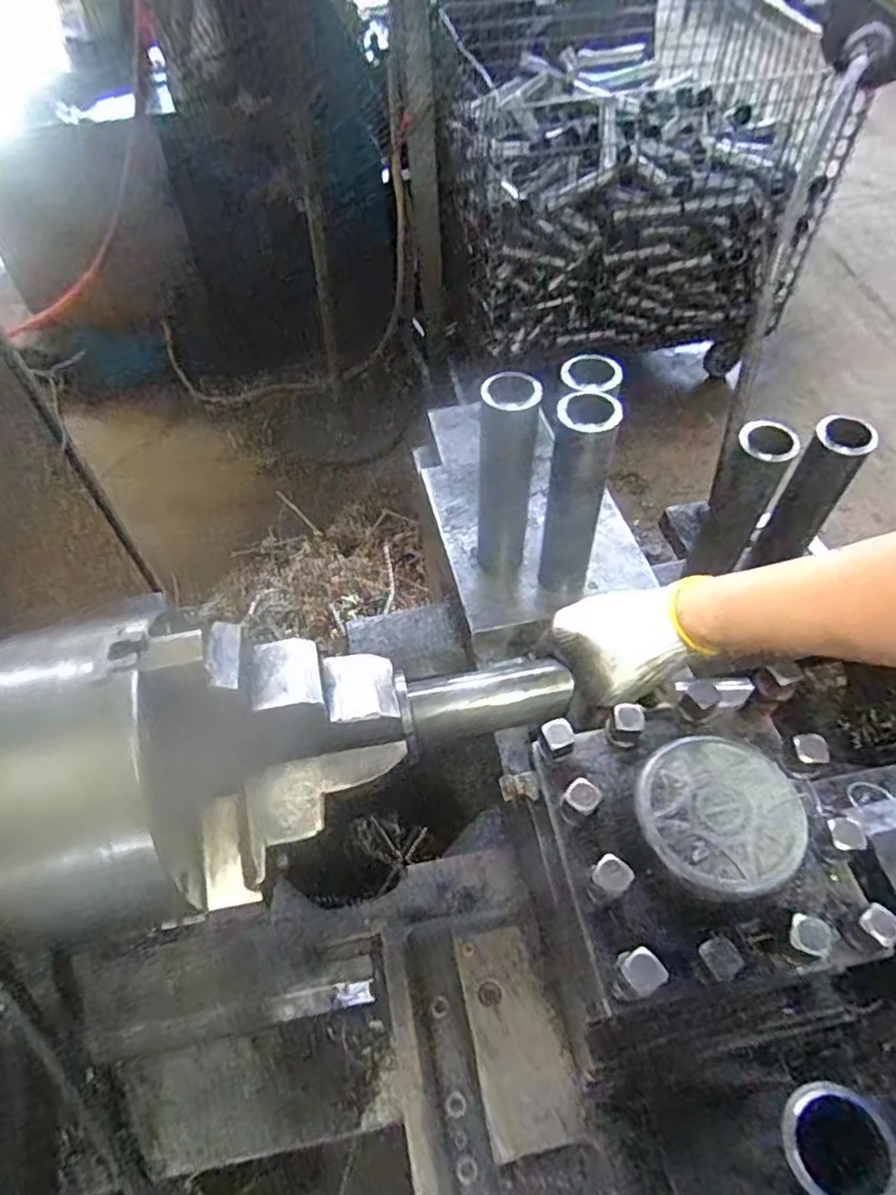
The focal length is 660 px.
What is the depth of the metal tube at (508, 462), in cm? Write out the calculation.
Edges: (512, 372), (499, 578)
Physical size ≈ 17.8 cm
Size in pixels = √((512 − 499)² + (578 − 372)²) = 206 px
Depth = focal length × physical size / size in pixels = 660 × 17.8 / 206 = 57.0 cm
